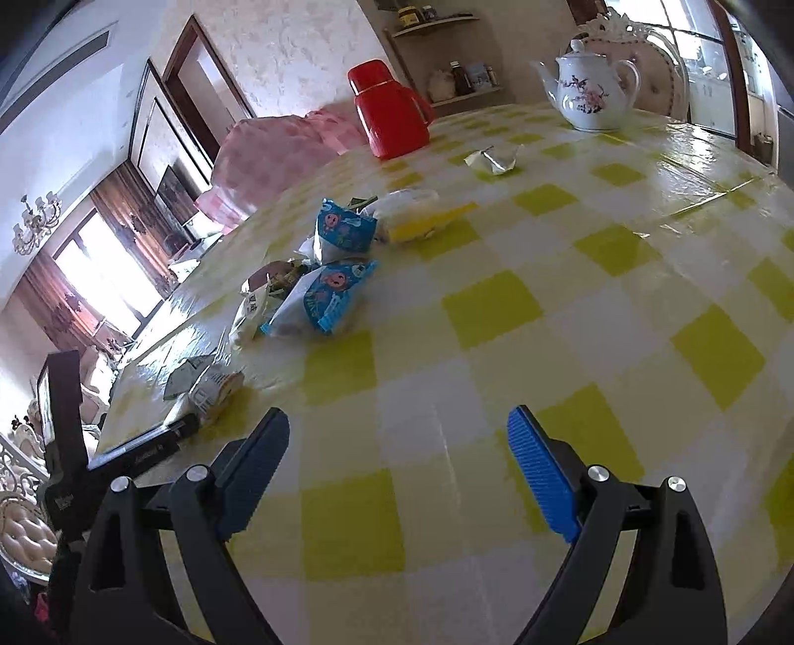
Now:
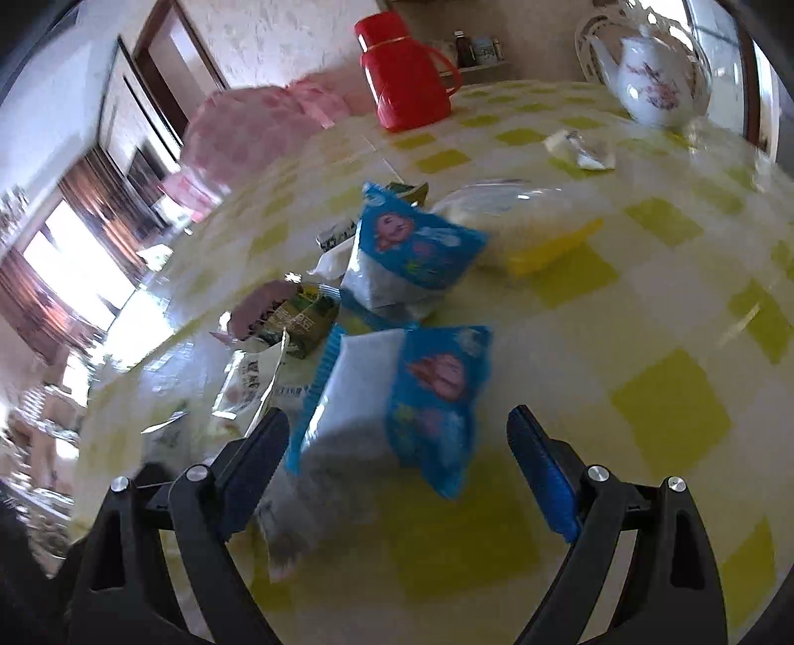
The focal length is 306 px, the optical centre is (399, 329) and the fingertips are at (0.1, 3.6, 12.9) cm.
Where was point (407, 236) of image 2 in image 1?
[337, 223]
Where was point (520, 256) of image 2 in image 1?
[395, 229]
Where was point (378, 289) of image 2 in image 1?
[325, 254]
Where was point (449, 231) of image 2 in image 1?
[358, 219]
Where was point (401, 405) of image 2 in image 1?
[313, 293]
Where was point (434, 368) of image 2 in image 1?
[332, 277]
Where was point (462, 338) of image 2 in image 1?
[350, 267]
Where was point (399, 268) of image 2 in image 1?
[333, 241]
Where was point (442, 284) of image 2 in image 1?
[357, 249]
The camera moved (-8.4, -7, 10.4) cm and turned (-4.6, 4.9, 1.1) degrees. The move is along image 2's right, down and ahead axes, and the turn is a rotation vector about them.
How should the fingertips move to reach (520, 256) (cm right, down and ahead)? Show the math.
In image 1: (395, 229)
Lens distortion: small
Without the rotation = (395, 229) rotated by (4.6, -4.9, -1.1) degrees = (366, 201)
Shift in x = 366 - 520 = -154 px
Pixels from centre = 366 - 399 = -33 px
Depth = (focal length * move right - pixels from centre * move ahead) / shift = (306 * (-8.4) - (-33) * 10.4) / (-154) = (-2570.4 - (-343.2)) / (-154) = -2227.2 / (-154) = 14.5 cm
Right of the camera: about 6.2 cm
Down from the camera: about -3.7 cm
Offset = (right, down, depth) - fingertips = (6.2, -3.7, 14.5) - (0.1, 3.6, 12.9) = (6.1, -7.3, 1.6) cm
Between the fingers? no
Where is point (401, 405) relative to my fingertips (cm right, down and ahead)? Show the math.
In image 1: (313, 293)
Lens distortion: small
Without the rotation = (313, 293) rotated by (4.6, -4.9, -1.1) degrees = (282, 268)
Shift in y = 268 - 405 = -137 px
Pixels from centre = 268 - 329 = -61 px
Depth = (focal length * move down - pixels from centre * move ahead) / shift = (306 * (-7) - (-61) * 10.4) / (-137) = (-2142 - (-634.4)) / (-137) = -1507.6 / (-137) = 11.0 cm
Right of the camera = (x - centre x) * depth / focal length = (401 - 399) * 11.0 / 306 = 0.1 cm
Down from the camera = (y - centre y) * depth / focal length = (405 - 329) * 11.0 / 306 = 2.7 cm
Offset = (right, down, depth) - fingertips = (0.1, 2.7, 11.0) - (0.1, 3.6, 12.9) = (0.0, -0.9, -1.9) cm
Between the fingers? maybe
